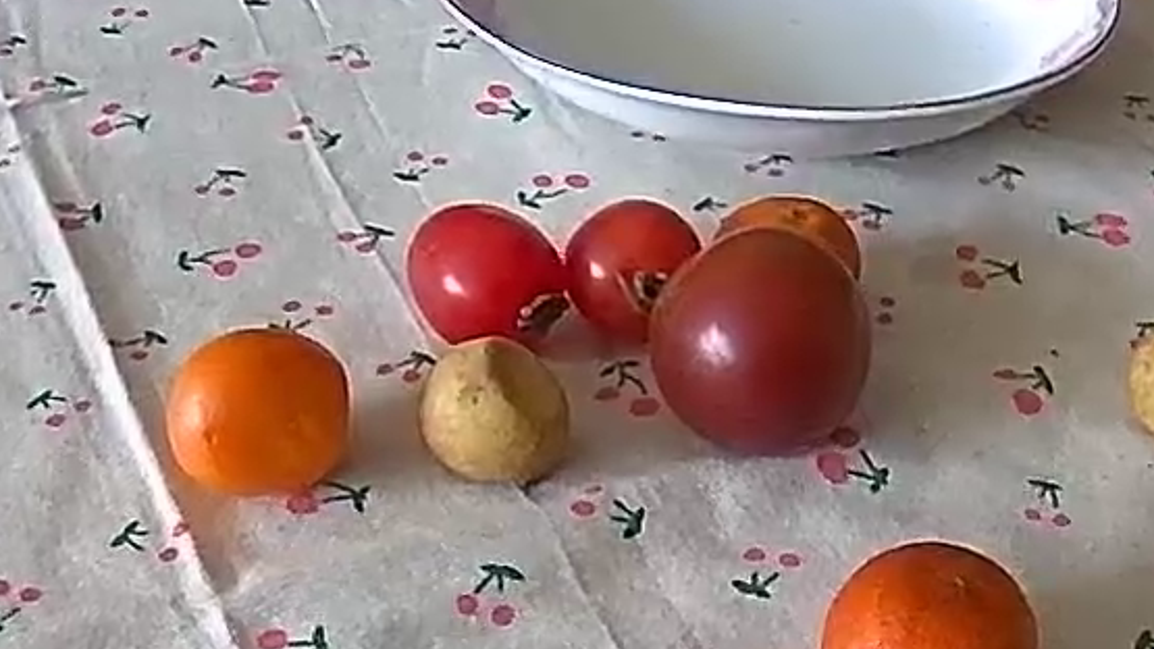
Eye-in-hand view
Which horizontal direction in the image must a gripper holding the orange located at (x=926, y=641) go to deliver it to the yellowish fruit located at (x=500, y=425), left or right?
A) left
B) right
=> A)
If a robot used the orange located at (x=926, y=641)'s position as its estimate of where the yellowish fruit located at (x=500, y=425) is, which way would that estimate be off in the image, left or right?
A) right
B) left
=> A)
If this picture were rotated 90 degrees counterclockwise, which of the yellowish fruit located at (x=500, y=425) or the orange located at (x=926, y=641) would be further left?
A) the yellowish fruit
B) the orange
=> A)
